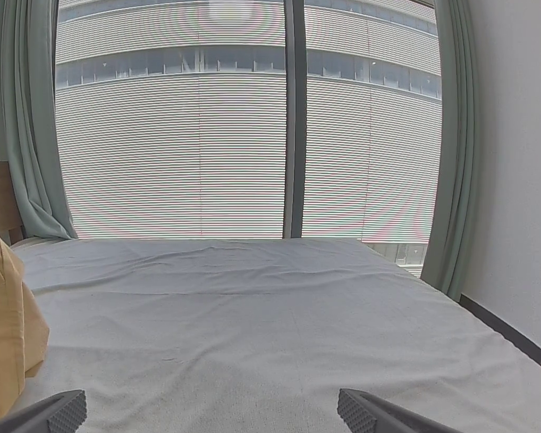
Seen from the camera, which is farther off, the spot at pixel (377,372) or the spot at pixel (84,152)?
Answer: The spot at pixel (84,152)
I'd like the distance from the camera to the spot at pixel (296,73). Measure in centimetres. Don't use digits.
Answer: One hundred forty centimetres
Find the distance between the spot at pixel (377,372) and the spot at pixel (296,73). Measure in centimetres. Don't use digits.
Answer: One hundred forty centimetres
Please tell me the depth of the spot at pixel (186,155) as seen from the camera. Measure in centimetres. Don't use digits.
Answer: One hundred forty-five centimetres
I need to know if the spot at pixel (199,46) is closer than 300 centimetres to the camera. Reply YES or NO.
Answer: YES
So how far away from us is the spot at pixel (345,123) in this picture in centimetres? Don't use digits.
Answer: One hundred fifty-one centimetres
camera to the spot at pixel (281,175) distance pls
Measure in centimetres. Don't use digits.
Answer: One hundred sixty-one centimetres
